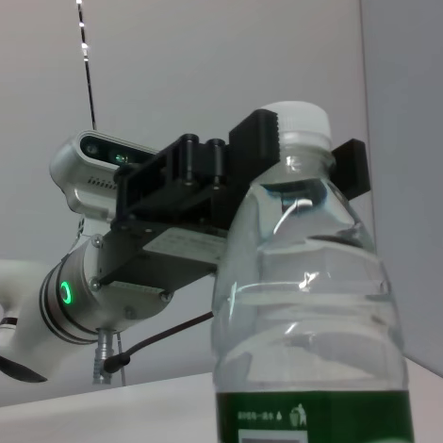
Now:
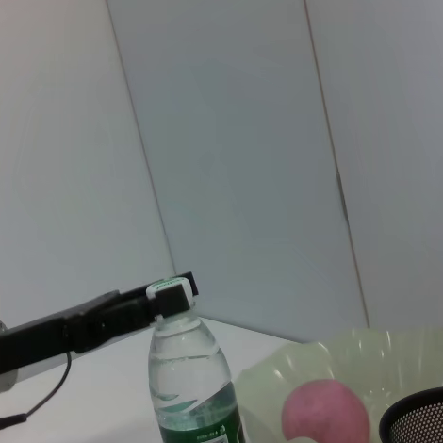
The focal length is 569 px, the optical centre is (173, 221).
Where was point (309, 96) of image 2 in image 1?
out of view
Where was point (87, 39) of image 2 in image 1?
[328, 19]
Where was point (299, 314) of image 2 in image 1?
out of view
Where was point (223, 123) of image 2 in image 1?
out of view
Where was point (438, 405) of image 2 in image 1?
out of view
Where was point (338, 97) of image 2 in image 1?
out of view
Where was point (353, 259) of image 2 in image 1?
out of view
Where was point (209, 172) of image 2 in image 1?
out of view
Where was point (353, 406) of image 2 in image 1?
out of view
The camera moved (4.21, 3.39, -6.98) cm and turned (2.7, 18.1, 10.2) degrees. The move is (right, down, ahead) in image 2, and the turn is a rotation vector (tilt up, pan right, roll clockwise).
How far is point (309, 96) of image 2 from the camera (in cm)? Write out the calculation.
Match in image 1: out of view, so can't triangulate
Depth ≈ 58.9 cm
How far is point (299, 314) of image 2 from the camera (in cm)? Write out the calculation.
Match in image 1: out of view, so can't triangulate
Depth ≈ 69.9 cm
